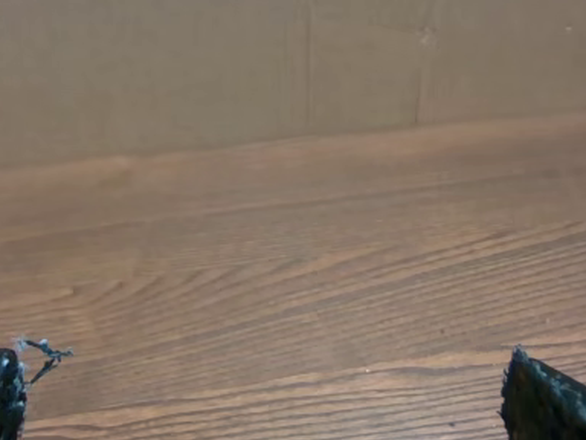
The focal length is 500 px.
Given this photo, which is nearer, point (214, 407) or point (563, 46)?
point (214, 407)

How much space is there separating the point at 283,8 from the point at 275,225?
264mm

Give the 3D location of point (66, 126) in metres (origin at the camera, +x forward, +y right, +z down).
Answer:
(0.570, -0.268, -0.111)

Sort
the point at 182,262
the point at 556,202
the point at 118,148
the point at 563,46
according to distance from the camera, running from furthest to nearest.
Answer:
1. the point at 563,46
2. the point at 118,148
3. the point at 556,202
4. the point at 182,262

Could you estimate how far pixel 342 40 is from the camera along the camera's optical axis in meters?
0.59

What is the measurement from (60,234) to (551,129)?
0.59 m

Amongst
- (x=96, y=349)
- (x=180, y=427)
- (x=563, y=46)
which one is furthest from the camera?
(x=563, y=46)

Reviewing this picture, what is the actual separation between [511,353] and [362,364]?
0.10 metres

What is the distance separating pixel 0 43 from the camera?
0.51 metres

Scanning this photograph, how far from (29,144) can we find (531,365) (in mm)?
610

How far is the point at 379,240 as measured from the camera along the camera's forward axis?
17.11 inches

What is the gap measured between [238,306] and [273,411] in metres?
0.09

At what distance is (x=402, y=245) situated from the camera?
0.43m

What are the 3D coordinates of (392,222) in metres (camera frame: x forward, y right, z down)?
(0.461, 0.091, 0.002)

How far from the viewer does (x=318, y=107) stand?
621mm

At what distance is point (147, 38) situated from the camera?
542mm

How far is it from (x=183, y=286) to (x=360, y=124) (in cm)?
35.6

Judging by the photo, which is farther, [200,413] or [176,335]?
[176,335]

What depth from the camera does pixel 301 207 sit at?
0.49m

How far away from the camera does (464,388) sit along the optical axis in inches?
11.90

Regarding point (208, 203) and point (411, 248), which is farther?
point (208, 203)

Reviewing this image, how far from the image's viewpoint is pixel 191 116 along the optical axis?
0.59 metres

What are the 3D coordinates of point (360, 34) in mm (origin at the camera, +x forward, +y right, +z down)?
(587, 80, -221)
